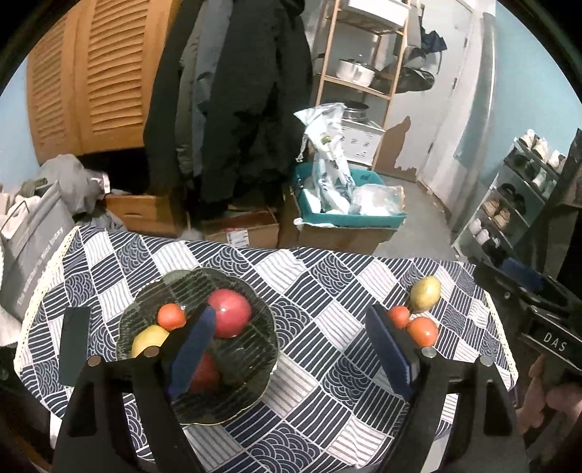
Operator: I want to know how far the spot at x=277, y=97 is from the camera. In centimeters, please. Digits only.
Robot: 50.9
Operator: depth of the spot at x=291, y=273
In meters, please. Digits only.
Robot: 0.394
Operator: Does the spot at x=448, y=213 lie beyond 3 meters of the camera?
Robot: no
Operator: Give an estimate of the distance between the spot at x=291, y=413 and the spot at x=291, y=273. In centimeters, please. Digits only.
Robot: 23.6
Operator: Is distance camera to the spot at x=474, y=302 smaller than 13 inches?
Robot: no
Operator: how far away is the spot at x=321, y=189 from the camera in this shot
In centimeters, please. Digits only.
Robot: 65.6
